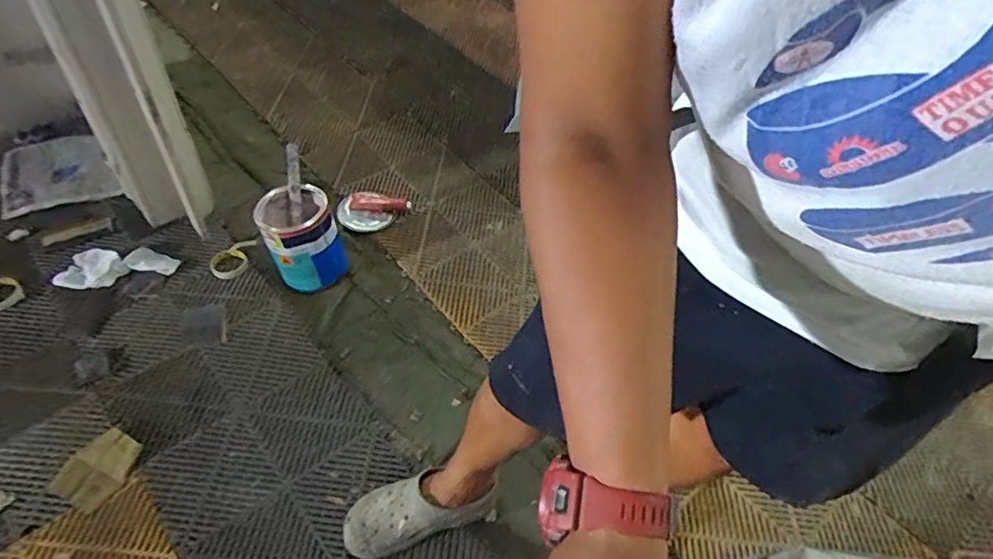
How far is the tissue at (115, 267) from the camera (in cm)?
140.8
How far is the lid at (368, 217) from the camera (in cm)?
162.5
